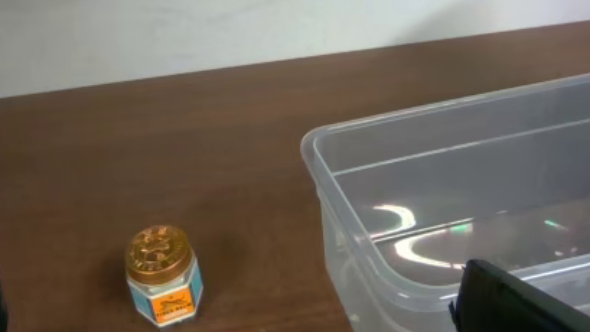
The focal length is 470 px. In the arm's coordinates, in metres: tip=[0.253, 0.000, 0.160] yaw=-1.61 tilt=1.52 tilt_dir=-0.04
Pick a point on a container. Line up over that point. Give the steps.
Container: at (511, 178)
Where the gripper would land: below the picture
Offset right in the picture ≈ 0.179 m
Offset up in the picture ≈ 0.197 m
Picture right, in the arm's axes = (cos(yaw), sin(yaw)) = (cos(-1.61), sin(-1.61)) = (-0.039, -0.999)
Picture up, in the arm's axes = (-sin(yaw), cos(yaw)) = (0.999, -0.039)
Move = offset right × picture right + offset up × picture up = 0.179 × (-0.039, -0.999) + 0.197 × (0.999, -0.039) = (0.190, -0.187) m
New position = tip + move = (0.253, 0.000) + (0.190, -0.187) = (0.443, -0.187) m
Length of the move = √(0.190² + (-0.187)²) = 0.267 m
Lined up already (within 0.02 m)? 0.267 ≥ 0.02, so no
